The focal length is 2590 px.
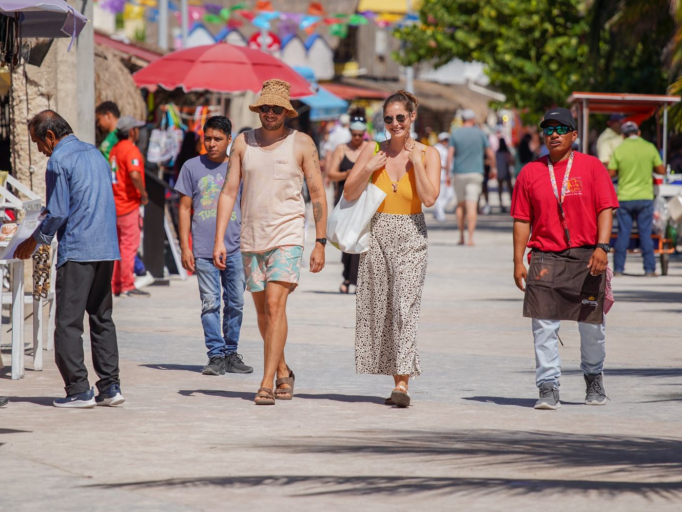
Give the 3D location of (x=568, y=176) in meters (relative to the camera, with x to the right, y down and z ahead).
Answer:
(1.33, -0.46, 15.12)

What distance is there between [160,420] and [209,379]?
3.14 m

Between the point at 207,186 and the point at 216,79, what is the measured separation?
461 inches

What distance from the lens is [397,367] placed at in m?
15.1

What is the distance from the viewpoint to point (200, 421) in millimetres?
14008

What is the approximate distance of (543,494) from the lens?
10599mm

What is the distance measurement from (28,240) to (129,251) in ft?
38.5

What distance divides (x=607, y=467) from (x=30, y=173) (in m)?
13.5

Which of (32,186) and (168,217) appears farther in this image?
(168,217)

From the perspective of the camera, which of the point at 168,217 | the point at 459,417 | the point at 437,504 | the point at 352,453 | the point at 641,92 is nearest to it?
the point at 437,504

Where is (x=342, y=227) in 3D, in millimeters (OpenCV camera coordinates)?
(6, -165, 15187)

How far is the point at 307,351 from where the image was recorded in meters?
19.9

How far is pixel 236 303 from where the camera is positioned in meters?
18.2

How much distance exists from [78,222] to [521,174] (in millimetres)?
2596

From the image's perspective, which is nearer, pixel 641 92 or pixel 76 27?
pixel 76 27

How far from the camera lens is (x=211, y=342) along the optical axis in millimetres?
17780

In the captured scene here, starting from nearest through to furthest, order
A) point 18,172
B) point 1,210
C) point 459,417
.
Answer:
point 459,417 → point 1,210 → point 18,172

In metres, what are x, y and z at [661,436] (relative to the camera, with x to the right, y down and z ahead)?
(1.63, 0.92, 13.20)

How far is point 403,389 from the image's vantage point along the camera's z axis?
1503 cm

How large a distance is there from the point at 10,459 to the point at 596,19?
3438 cm

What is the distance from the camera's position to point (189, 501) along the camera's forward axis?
10321 millimetres

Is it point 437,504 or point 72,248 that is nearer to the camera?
point 437,504

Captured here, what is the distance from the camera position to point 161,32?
61879 millimetres
